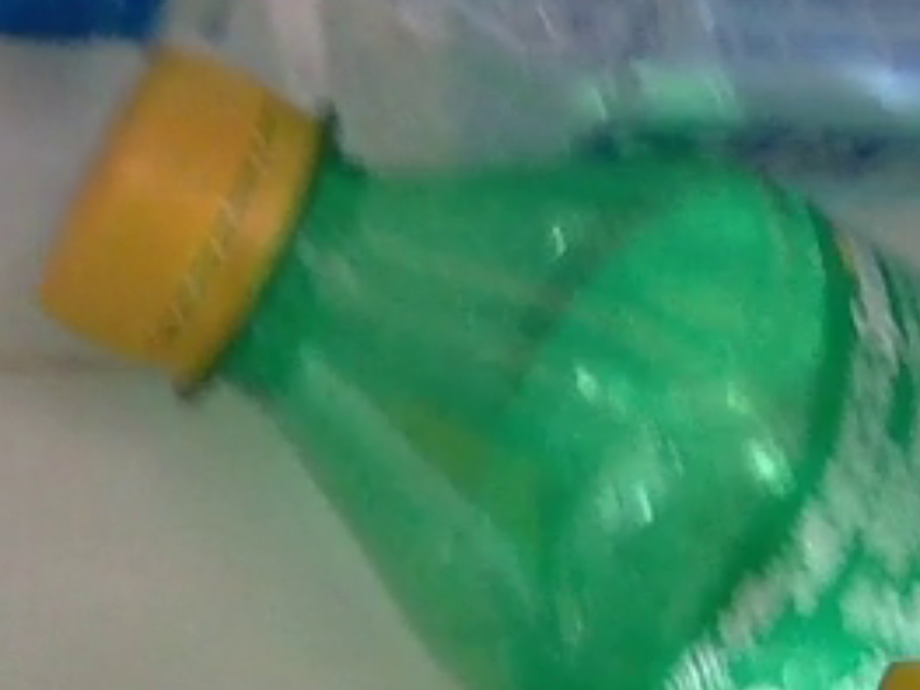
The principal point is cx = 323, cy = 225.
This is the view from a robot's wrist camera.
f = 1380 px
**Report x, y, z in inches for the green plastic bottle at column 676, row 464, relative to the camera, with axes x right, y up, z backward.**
[1.2, -0.8, -4.7]

